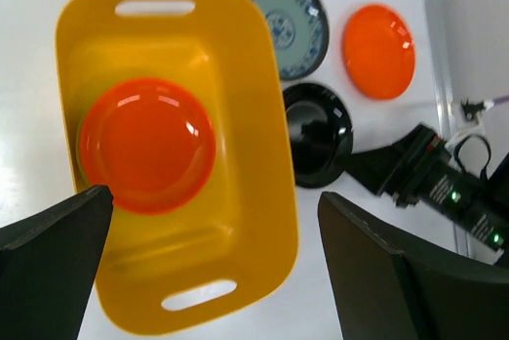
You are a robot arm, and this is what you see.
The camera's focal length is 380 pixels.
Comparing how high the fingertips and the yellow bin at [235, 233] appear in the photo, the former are higher.
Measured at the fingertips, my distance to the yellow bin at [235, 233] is 13.8 in.
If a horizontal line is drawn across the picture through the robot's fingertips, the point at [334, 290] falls below it.
